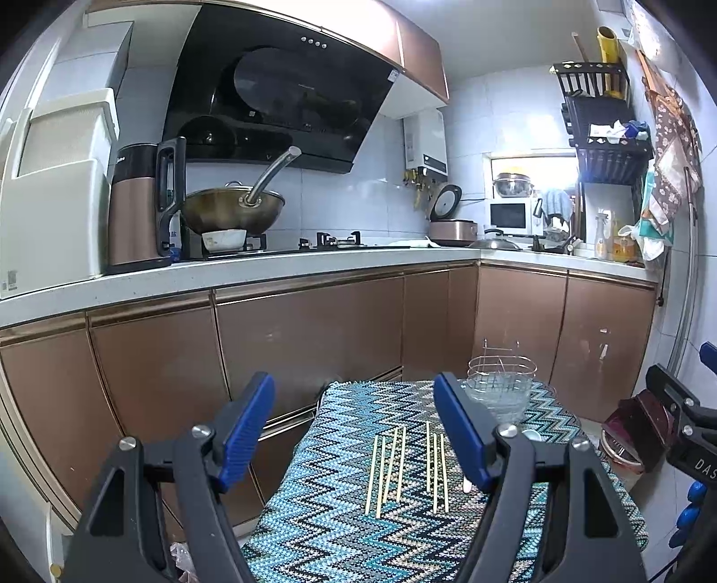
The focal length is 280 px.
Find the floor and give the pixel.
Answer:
(591,428)

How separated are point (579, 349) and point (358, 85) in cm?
144.3

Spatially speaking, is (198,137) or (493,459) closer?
(493,459)

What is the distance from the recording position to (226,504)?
0.508 metres

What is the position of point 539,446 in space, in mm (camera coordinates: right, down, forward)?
(63, 50, 69)

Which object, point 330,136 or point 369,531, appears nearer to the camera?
point 369,531

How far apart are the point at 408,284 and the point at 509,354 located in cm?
71.8

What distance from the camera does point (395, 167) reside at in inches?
60.60

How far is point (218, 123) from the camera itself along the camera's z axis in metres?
0.721

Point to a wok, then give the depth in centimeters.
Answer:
(234, 211), 62.5 centimeters

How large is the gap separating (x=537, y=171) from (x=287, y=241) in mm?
1630

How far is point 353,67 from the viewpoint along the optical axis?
78.3 centimetres

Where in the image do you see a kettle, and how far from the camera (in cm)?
[139, 206], 37.4 cm

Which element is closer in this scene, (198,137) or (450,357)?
(198,137)

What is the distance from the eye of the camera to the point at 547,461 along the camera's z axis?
2.44 inches

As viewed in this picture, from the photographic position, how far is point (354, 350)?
2.423 feet

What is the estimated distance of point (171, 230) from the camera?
2.014ft

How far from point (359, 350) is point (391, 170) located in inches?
48.44

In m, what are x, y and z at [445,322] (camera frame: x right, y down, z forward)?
(0.365, 0.082, 1.065)

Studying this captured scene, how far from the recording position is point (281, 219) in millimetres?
1128
